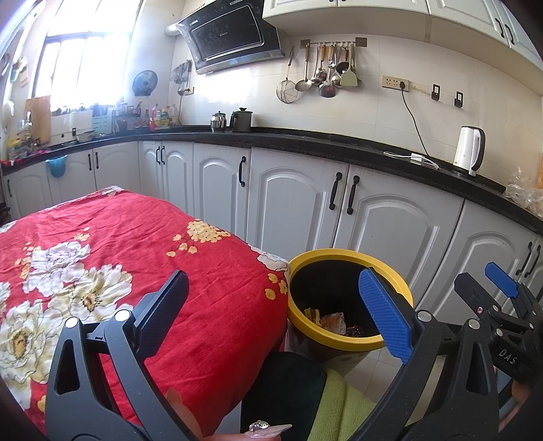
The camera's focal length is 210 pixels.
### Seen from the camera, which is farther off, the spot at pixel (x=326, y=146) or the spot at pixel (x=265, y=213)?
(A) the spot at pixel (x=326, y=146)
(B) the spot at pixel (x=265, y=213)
(B)

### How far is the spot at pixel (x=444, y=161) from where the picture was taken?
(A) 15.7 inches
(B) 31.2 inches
(B)

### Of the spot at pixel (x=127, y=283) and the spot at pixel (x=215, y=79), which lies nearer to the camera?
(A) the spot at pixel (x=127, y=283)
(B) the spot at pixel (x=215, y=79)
(A)

